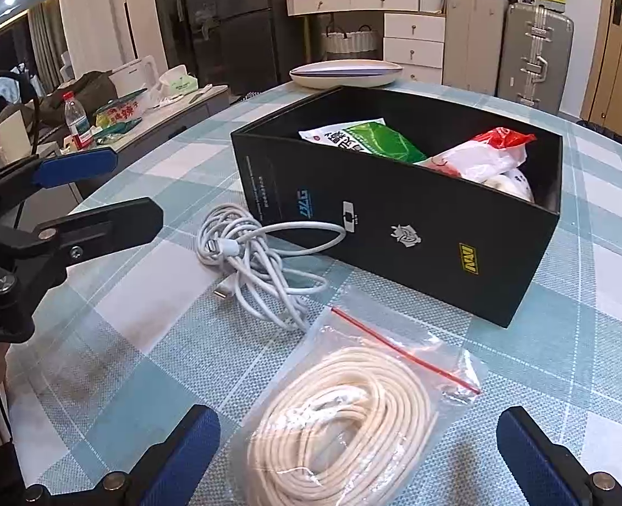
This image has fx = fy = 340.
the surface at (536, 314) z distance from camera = 15.6 cm.
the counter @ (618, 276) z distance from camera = 16.7 cm.
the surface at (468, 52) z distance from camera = 141.5 cm.
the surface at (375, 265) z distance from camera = 18.6 cm.
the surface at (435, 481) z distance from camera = 10.3 cm.
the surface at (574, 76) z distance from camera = 142.2 cm.
